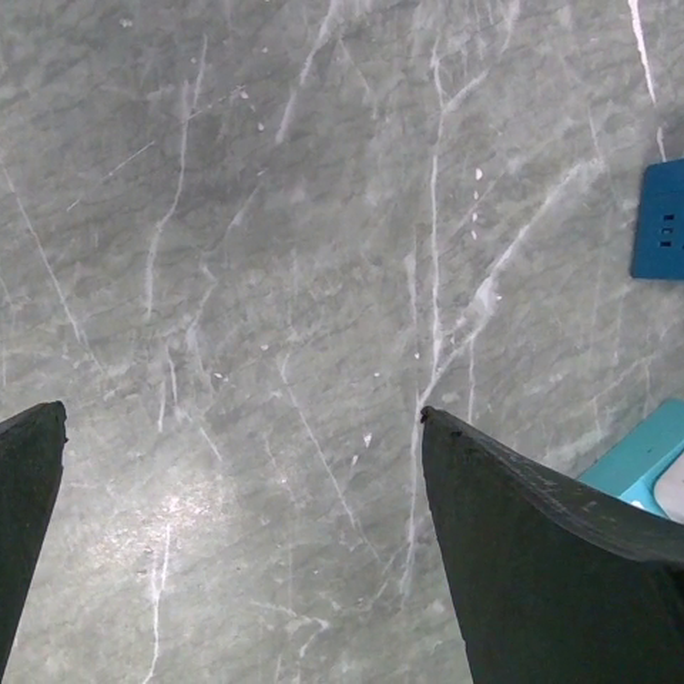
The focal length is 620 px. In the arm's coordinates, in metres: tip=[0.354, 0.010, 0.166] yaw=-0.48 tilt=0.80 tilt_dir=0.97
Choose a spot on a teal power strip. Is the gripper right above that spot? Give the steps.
Teal power strip: at (626, 473)
Going straight down, the gripper lands at: (215, 351)
Offset right in the image ≈ 0.209 m
Offset up in the image ≈ -0.060 m
Image right, in the arm's axes = (cos(yaw), sin(yaw)) = (cos(-0.48), sin(-0.48)) = (0.887, -0.462)
Image up, in the arm's axes = (-sin(yaw), cos(yaw)) = (0.462, 0.887)
Move = offset right * image right + offset up * image up = 0.209 * (0.887, -0.462) + (-0.060) * (0.462, 0.887) = (0.158, -0.150) m
Target = tip + move = (0.354, 0.010) + (0.158, -0.150) = (0.512, -0.140) m
Distance to move = sqrt(0.158^2 + (-0.150)^2) = 0.218 m
Lined up (within 0.02 m)? 0.218 >= 0.02, so no
